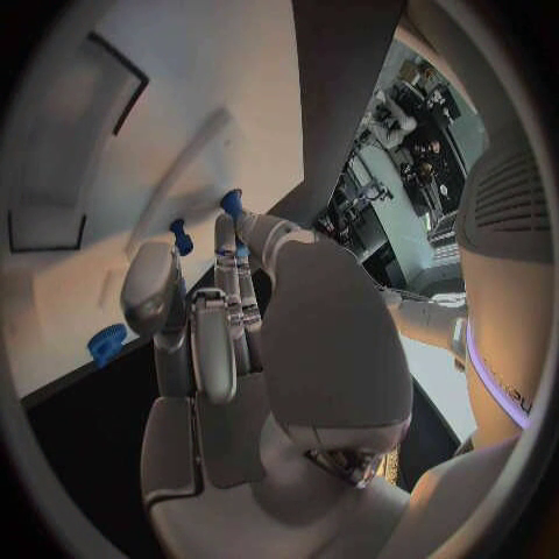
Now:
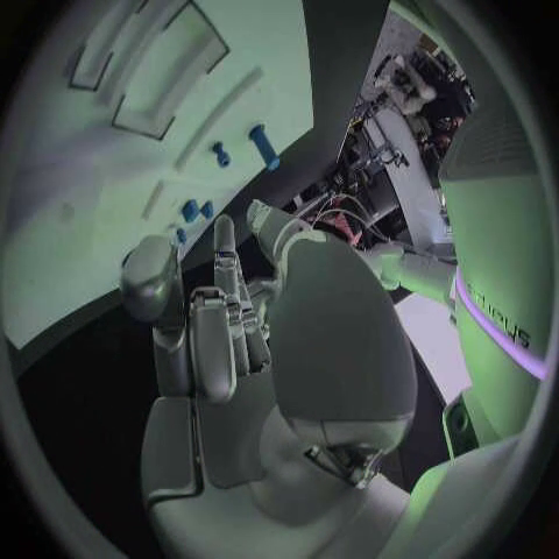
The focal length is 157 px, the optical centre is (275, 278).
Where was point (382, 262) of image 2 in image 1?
hidden
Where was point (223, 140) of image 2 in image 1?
[182, 216]
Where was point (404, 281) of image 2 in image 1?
[404, 327]
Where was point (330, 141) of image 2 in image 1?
[320, 191]
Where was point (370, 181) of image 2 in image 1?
[358, 219]
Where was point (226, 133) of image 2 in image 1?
[186, 207]
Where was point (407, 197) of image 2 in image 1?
[393, 229]
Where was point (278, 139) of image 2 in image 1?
[259, 202]
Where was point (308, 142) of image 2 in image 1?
[296, 196]
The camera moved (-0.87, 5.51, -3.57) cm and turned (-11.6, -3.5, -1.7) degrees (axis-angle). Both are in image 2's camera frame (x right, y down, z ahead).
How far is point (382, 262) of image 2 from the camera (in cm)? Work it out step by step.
In image 1: hidden, so can't triangulate
Depth by eye ≈ 40.8 cm
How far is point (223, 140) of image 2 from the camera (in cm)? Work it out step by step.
In image 1: (182, 216)
Lens distortion: too large to triangulate
Depth by eye ≈ 13.5 cm
